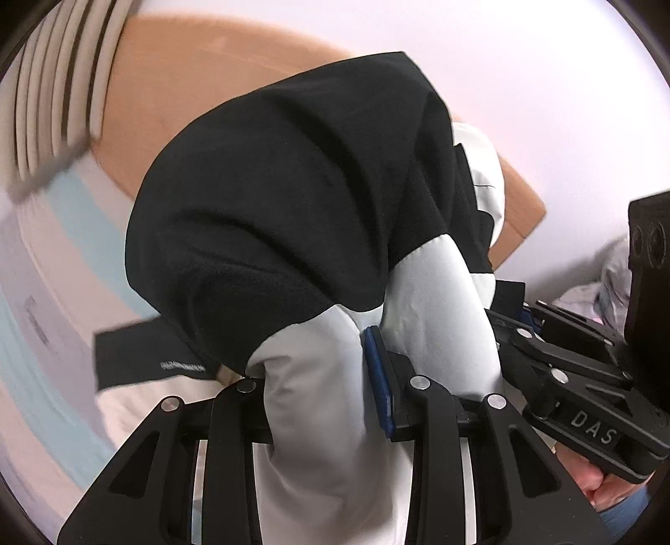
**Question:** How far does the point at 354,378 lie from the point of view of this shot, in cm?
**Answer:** Depth: 9.3 cm.

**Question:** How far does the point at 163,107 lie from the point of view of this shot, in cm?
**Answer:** Depth: 45.4 cm.

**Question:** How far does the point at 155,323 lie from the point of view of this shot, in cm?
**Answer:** Depth: 28.6 cm.

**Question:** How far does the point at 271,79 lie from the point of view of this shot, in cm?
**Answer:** Depth: 37.7 cm.

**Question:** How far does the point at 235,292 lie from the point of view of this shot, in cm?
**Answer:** Depth: 9.2 cm.

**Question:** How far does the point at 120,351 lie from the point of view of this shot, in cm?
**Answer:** Depth: 23.7 cm.

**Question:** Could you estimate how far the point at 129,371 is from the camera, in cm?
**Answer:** Close to 23.5 cm.

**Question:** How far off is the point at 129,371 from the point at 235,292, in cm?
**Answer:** Roughly 28.6 cm in a straight line.

